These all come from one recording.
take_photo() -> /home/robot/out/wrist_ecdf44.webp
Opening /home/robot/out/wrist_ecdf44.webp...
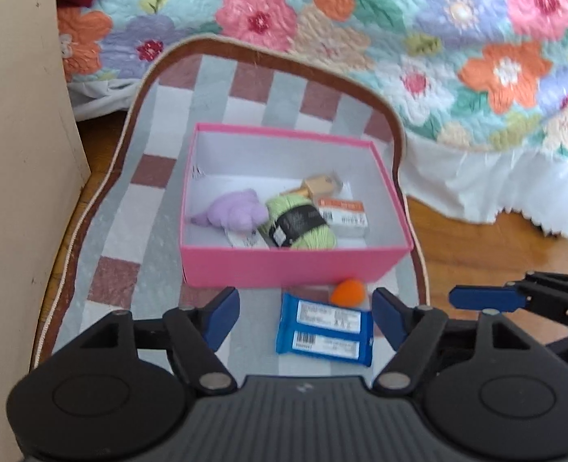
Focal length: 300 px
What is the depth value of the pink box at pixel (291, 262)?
35 centimetres from the camera.
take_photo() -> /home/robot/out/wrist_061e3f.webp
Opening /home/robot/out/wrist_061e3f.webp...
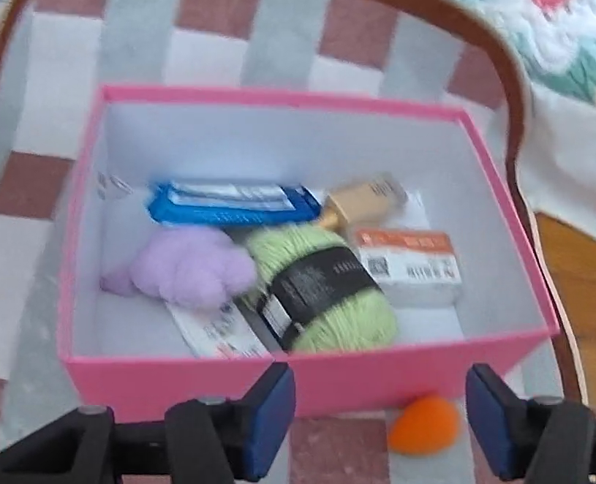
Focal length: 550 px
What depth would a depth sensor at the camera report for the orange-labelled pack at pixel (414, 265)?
Roughly 41 centimetres.
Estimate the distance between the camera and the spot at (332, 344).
The depth is 33 centimetres.
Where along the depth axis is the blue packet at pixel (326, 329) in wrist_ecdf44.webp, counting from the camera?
The depth is 39 centimetres.
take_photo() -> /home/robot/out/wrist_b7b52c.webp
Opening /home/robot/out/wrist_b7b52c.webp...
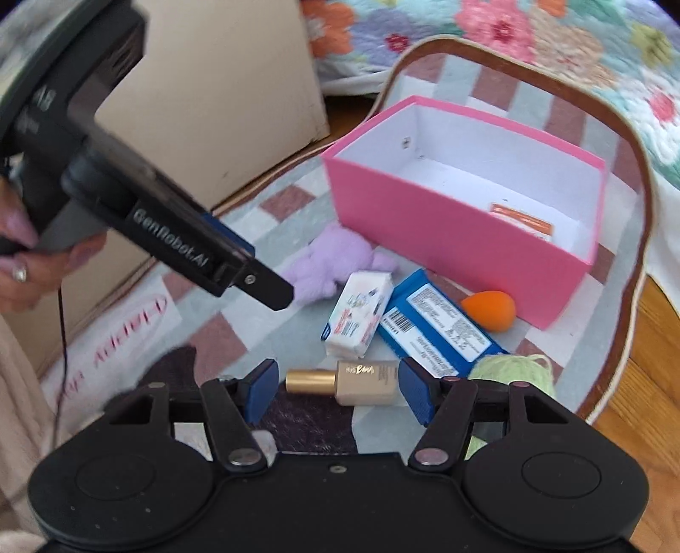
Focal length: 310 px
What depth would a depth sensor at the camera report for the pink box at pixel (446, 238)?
Somewhere near 29 centimetres.
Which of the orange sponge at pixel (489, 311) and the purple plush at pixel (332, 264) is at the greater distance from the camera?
It would be the purple plush.
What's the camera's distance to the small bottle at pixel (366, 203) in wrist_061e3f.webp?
It's roughly 44 centimetres from the lens.
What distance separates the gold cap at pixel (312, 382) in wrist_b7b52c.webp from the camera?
Close to 27 centimetres.
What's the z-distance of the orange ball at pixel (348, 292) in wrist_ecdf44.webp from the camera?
It's about 40 centimetres away.
